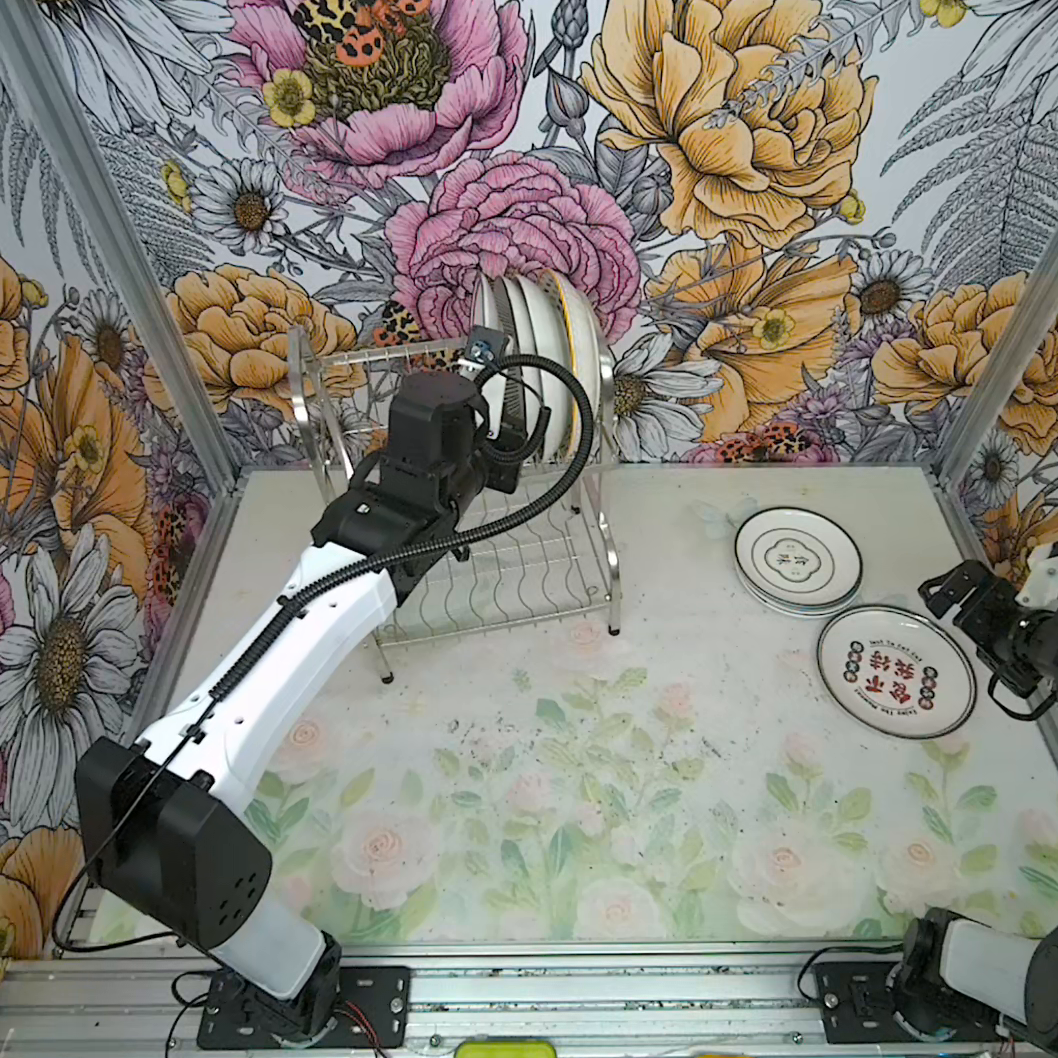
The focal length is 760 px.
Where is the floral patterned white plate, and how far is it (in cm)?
(883, 663), 100.8 cm
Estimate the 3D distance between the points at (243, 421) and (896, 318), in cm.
99.7
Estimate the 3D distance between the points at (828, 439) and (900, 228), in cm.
36.2
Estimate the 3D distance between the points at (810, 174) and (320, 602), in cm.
78.5
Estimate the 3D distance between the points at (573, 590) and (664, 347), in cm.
38.3
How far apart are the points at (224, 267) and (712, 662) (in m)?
0.83
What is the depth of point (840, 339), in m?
1.10
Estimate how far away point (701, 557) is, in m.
1.14
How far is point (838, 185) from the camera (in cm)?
93.2
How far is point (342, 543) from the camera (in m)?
0.54
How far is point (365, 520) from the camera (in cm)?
55.4
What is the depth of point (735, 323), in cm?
107.7
